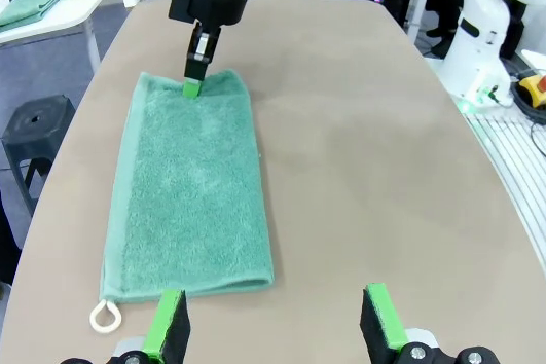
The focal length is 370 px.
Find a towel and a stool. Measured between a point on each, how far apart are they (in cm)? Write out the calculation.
Towel: at (193, 192), depth ≈ 40.5 cm
Stool: at (43, 126), depth ≈ 117.8 cm
Gap in the image plane ≈ 79.8 cm
Depth gap = 117.8 − 40.5 = 77.3 cm
Straight-line distance = √(gap in the image plane² + depth gap²) = √(79.8² + 77.3²) = 111.1 cm
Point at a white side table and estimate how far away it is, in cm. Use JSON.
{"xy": [59, 12], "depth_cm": 78.2}
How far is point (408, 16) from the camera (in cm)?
204.6
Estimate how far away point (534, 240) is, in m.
0.562
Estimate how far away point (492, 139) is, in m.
0.728
